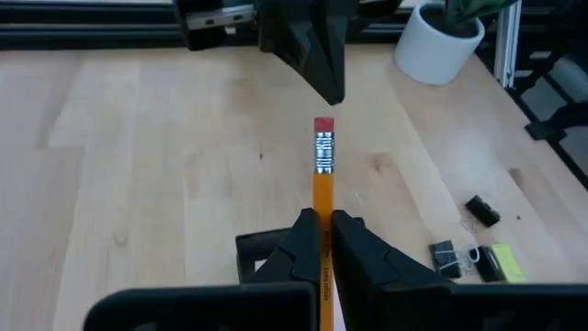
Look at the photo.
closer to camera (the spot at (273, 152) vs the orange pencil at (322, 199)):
the orange pencil at (322, 199)
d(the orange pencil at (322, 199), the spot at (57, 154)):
30.6 cm
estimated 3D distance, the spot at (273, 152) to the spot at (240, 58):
15.7 cm
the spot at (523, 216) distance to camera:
32.6 cm
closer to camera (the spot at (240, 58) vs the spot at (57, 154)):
the spot at (57, 154)
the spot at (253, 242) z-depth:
21.9 cm
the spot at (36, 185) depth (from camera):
26.7 cm
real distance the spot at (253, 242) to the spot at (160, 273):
8.9 cm
